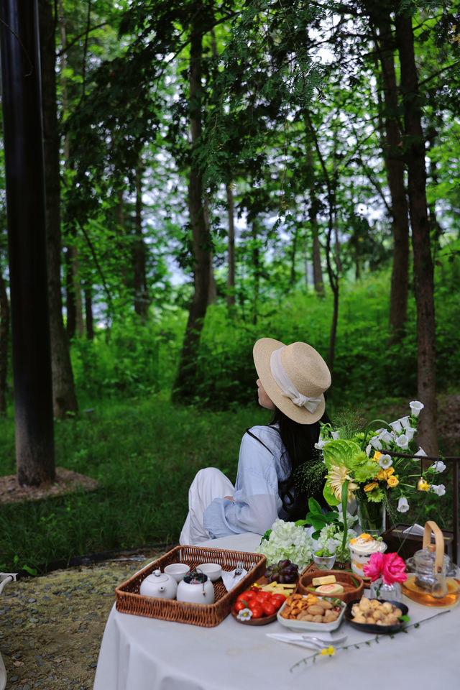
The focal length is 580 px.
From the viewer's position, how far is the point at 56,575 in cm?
408

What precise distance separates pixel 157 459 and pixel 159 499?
47.2 inches

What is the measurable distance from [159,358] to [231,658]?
36.5 feet

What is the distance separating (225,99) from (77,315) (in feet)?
36.0

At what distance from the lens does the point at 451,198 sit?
1041cm

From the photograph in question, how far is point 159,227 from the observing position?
1800cm

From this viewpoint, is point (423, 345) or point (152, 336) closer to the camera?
point (423, 345)

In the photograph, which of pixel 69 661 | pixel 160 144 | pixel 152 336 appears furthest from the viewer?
pixel 152 336

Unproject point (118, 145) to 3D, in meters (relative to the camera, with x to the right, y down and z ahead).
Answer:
(-0.97, -1.74, 5.04)

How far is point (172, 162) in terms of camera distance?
1611 centimetres

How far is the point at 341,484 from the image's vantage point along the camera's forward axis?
209 centimetres

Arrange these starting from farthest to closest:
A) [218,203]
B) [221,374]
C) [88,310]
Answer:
[88,310], [221,374], [218,203]

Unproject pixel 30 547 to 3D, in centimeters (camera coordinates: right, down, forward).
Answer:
(-148, 150, 430)

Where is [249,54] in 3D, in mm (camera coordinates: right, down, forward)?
(124, -1823, 3641)

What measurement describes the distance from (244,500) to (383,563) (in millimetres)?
879

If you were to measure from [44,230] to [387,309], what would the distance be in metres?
7.89

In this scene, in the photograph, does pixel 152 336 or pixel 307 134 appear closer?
pixel 307 134

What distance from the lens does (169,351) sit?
1292 cm

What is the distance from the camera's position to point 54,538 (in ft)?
14.4

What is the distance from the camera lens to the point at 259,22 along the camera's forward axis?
371cm

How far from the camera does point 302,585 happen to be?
1.85 metres

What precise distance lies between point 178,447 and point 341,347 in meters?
4.35

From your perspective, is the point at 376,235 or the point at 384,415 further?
the point at 376,235
